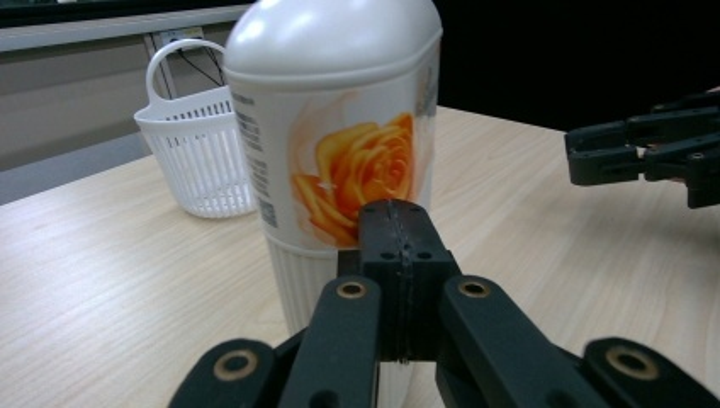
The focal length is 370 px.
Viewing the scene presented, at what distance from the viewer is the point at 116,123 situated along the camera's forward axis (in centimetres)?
129.6

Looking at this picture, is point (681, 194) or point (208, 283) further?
point (681, 194)

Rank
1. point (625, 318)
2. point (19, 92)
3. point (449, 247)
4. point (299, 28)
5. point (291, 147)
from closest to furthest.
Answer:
1. point (299, 28)
2. point (291, 147)
3. point (625, 318)
4. point (449, 247)
5. point (19, 92)

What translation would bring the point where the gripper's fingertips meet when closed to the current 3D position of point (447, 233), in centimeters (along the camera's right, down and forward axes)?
(6.3, 1.7, 19.3)

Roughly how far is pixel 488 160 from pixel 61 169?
899mm

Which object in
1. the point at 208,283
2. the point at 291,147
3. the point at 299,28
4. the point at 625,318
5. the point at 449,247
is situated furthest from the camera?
the point at 449,247

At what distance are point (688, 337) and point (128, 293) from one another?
1.188ft

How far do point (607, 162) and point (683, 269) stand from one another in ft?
0.331

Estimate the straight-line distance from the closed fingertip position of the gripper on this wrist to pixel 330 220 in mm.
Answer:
19

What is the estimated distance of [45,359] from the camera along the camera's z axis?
0.218 meters

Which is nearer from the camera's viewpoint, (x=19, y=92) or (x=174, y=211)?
(x=174, y=211)

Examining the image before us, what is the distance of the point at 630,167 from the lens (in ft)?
0.793

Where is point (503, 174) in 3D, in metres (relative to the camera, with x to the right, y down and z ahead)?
(0.151, -0.032, 0.388)

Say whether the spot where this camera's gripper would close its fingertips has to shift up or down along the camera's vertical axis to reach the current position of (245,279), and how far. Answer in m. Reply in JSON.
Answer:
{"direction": "down", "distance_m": 0.047}

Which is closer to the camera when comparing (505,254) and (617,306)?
(617,306)

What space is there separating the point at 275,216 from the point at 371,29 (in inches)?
2.51

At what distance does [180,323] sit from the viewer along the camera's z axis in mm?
236

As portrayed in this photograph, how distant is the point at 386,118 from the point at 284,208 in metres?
0.043

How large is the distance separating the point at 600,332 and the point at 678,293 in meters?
0.073

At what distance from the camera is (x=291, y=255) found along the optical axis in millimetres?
130

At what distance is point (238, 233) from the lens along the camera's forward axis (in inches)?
12.43

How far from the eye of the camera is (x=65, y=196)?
37.8 centimetres

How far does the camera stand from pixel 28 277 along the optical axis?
277 mm

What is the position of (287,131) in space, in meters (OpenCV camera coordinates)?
(-0.020, -0.020, 0.103)

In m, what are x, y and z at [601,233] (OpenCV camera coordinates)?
(0.198, 0.024, 0.300)

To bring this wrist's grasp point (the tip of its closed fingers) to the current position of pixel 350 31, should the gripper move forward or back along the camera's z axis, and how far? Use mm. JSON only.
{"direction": "back", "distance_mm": 26}

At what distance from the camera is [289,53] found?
0.086 meters
